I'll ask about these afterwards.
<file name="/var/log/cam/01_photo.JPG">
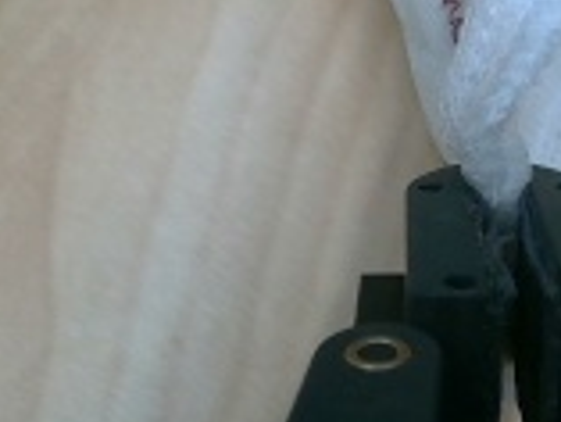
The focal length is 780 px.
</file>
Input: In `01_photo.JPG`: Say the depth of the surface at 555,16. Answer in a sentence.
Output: The surface at 555,16 appears at a camera distance of 113 mm.
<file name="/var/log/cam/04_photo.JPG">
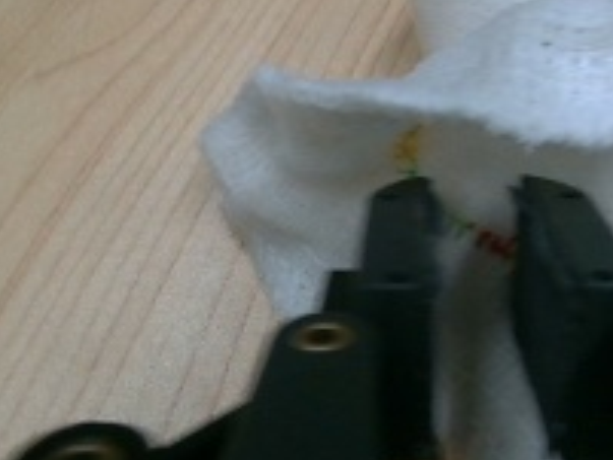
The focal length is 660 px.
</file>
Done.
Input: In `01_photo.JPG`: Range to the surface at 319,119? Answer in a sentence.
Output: Along the camera's viewing axis, the surface at 319,119 is 141 mm out.
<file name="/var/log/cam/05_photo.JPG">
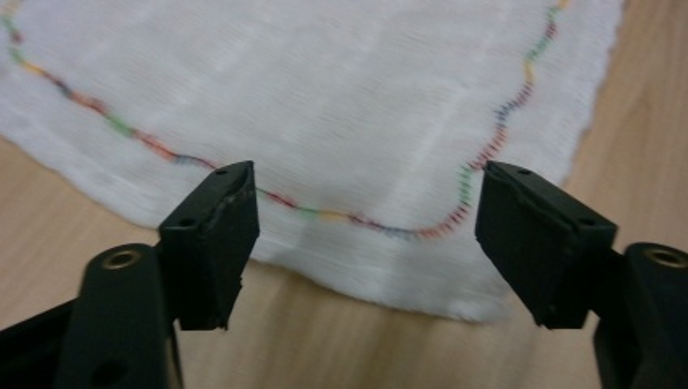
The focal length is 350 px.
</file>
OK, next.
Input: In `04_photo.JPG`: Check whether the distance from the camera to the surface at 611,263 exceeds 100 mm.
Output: Nope
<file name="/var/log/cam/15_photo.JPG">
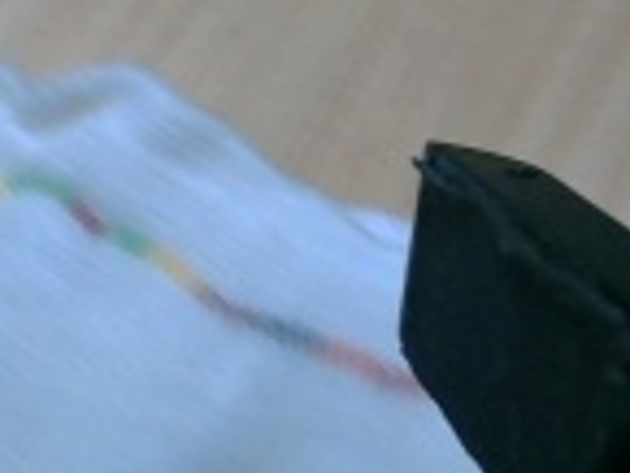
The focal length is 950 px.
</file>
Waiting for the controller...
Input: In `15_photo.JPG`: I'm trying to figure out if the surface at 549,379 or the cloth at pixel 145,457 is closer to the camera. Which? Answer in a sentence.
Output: In the depth comparison of the surface at 549,379 and the cloth at pixel 145,457, the closer one is the surface at 549,379.
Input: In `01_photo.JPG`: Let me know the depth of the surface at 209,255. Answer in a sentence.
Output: The distance between the lens and the surface at 209,255 is 134 mm.
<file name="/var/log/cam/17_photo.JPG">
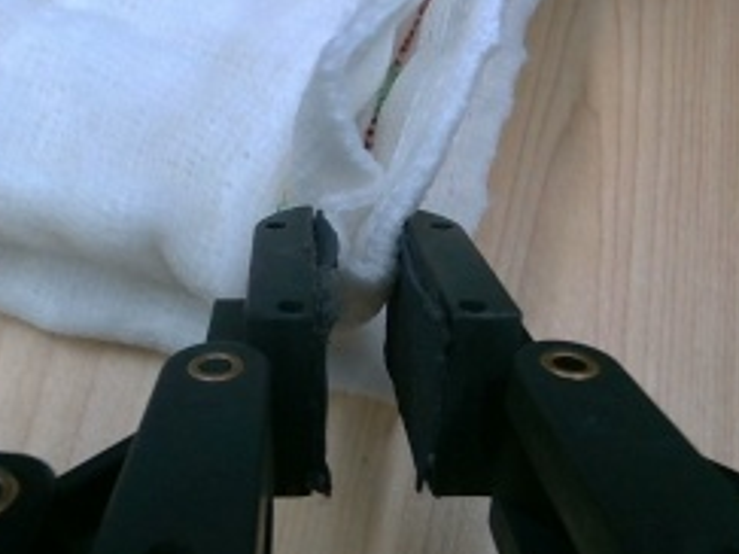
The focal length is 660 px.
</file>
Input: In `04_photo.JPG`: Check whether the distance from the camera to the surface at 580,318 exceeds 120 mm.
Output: Nope
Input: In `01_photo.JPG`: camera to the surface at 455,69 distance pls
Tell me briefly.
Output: The surface at 455,69 sits 114 mm from the camera.
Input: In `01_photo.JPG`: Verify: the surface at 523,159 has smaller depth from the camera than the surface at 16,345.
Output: Yep
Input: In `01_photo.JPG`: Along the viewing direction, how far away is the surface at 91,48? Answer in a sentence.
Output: The camera's distance to the surface at 91,48 comes out to 156 mm.
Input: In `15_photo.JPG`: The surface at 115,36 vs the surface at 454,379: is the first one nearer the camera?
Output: Nope
